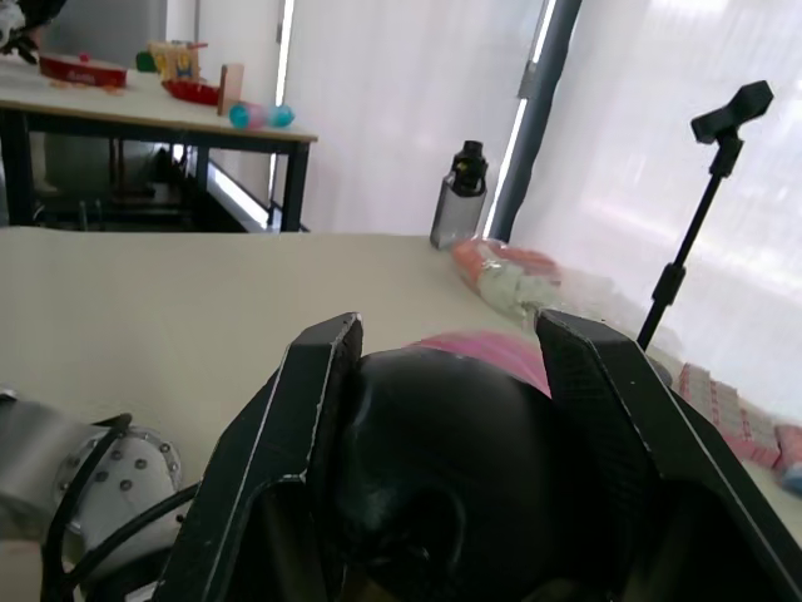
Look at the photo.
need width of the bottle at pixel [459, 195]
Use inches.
3.4 in.
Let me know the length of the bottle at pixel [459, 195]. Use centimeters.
20.5 cm.
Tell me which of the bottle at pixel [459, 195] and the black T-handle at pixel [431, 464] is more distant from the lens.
The bottle.
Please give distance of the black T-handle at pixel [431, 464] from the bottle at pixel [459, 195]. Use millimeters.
888 mm.
